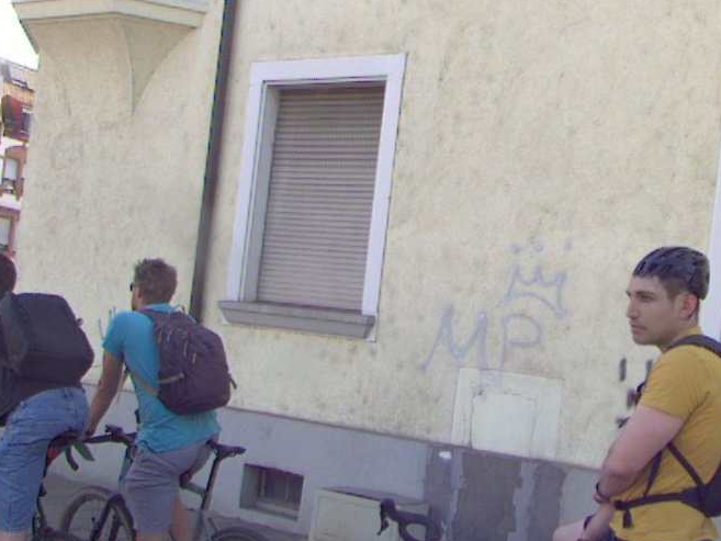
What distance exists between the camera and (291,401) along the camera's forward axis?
336 inches

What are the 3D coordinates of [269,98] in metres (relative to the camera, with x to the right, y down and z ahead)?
(-0.73, -1.35, 9.11)

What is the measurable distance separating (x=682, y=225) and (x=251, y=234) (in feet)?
12.0

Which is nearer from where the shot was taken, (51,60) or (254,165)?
(254,165)

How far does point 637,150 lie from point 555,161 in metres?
0.59

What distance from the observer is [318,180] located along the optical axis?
885 cm

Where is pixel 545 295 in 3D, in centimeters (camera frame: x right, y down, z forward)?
(128, 17, 739)

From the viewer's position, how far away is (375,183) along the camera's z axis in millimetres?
8318

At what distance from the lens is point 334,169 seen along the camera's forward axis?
8779 millimetres

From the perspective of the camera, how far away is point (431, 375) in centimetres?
782

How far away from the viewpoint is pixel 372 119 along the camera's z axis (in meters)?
8.62

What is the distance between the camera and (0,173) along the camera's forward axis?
69.4 m

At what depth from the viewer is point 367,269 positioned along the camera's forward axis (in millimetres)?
8372

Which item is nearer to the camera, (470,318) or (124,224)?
(470,318)

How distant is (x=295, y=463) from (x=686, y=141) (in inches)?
146

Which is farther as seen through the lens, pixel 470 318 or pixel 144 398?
pixel 470 318

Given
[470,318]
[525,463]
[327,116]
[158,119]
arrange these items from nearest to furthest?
[525,463], [470,318], [327,116], [158,119]

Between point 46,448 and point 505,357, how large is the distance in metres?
3.86

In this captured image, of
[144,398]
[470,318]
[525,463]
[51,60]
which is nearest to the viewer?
[144,398]

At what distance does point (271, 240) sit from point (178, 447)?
4148 mm

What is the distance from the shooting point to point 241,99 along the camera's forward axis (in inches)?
362

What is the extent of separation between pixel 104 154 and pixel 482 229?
4.02 metres

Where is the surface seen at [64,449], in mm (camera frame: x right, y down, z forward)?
(-1214, 712, 4515)
